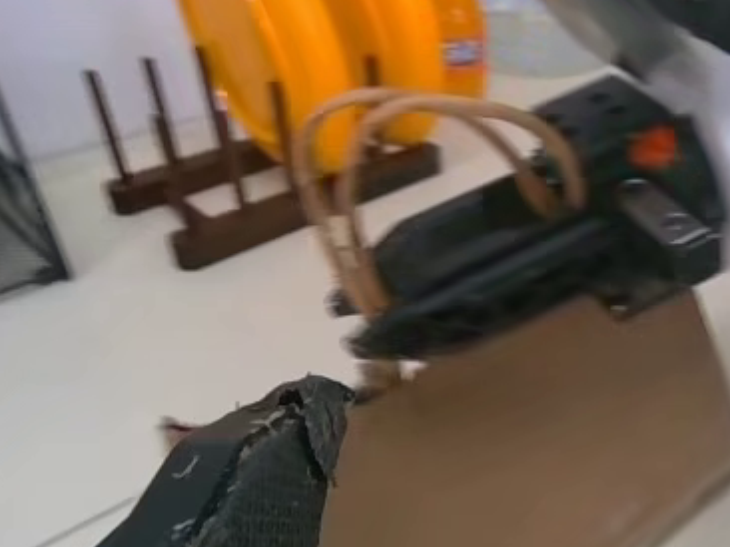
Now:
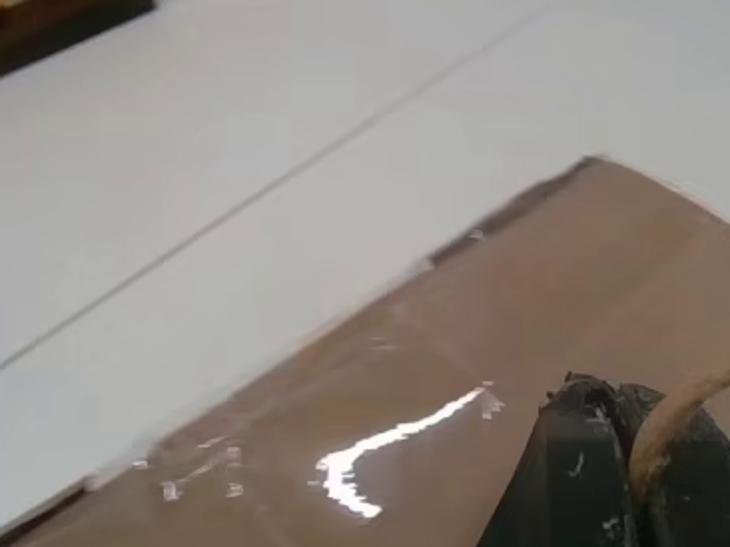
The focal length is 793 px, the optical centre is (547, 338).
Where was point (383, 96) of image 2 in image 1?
hidden
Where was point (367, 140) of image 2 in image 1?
hidden
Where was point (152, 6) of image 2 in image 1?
[439, 171]
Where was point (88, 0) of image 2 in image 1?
[402, 167]
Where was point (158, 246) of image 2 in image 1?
hidden
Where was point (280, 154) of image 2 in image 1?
hidden
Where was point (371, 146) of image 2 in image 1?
hidden
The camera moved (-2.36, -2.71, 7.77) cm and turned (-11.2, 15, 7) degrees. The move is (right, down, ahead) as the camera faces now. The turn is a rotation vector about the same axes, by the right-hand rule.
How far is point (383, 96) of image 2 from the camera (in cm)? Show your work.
Match in image 1: hidden, so can't triangulate
Estimated depth ~ 38.9 cm
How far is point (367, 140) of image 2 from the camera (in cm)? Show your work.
Match in image 1: hidden, so can't triangulate
Estimated depth ~ 36.2 cm
